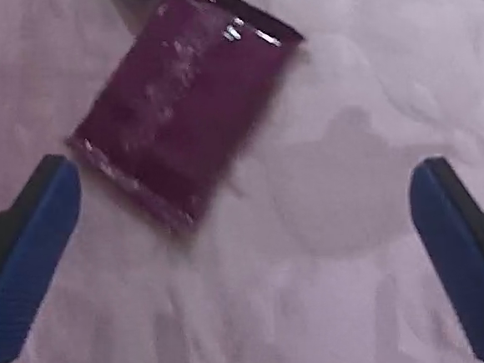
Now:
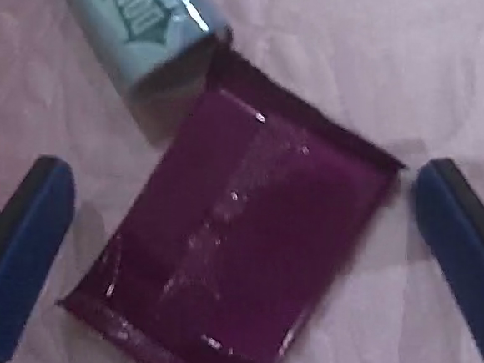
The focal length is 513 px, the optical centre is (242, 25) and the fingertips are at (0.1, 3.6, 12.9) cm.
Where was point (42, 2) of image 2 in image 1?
out of view
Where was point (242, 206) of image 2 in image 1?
[190, 68]
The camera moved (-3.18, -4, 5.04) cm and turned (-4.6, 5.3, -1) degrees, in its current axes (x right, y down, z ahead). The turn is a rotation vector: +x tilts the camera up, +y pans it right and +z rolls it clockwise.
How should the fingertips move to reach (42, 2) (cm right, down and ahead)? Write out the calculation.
Same point in image 1: out of view, so can't triangulate
Estimated depth: about 13.5 cm
Right of the camera: about -5.5 cm
Down from the camera: about -0.7 cm
From the fingertips = (right, down, depth) - fingertips = (-5.5, -0.7, 13.5) - (0.1, 3.6, 12.9) = (-5.6, -4.3, 0.6) cm
If I closed now, would that point be between the fingertips? no
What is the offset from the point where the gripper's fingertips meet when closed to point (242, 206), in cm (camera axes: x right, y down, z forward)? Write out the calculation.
Same point in image 1: (190, 68)
Lens distortion: small
With the camera's turn undone = (190, 68) rotated by (4.6, -5.3, 1) degrees = (141, 26)
Parallax in y = 26 - 206 = -180 px
Pixels from centre = 26 - 25 = 1 px
Depth = (focal length * move down - pixels from centre * move ahead) / parallax = (513 * (-4) - 1 * 5.04) / (-180) = (-2052 - 5.04) / (-180) = -2057.04 / (-180) = 11.4 cm
Right of the camera: about 0.0 cm
Down from the camera: about 4.2 cm
From the fingertips = (right, down, depth) - fingertips = (0.0, 4.2, 11.4) - (0.1, 3.6, 12.9) = (-0.1, 0.6, -1.5) cm
If I closed now, would that point be between the fingertips? yes
